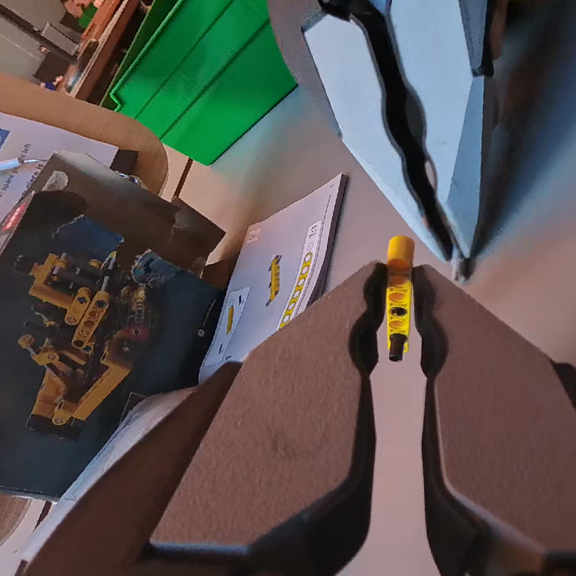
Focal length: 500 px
Operator: Measure the straight-line distance from the spot at pixel column 276, row 555 to the spot at pixel column 527, row 322. Give it in centimeters. No need to be exact. Answer in JSON.
Robot: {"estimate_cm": 12}
Operator: Measure the straight-line distance from the spot at pixel column 436, row 457 to the spot at pixel column 418, row 74. Give it in centimeters. No need to be exact. Answer in JSON.
Robot: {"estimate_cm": 14}
Operator: Measure the straight-line distance from the spot at pixel column 271, row 12 to the spot at pixel column 97, row 420. Give it in centimeters. No need to be exact. Answer in JSON.
Robot: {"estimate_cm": 22}
